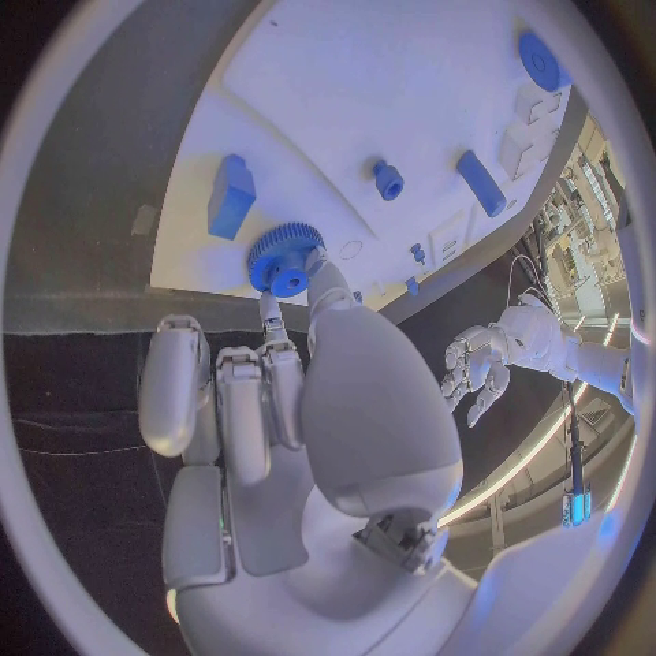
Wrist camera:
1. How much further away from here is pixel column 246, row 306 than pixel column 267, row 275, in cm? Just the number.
6.1
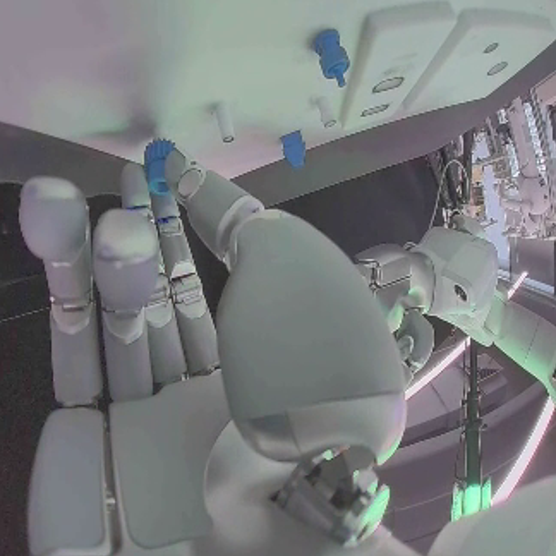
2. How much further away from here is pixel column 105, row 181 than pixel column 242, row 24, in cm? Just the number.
9.0
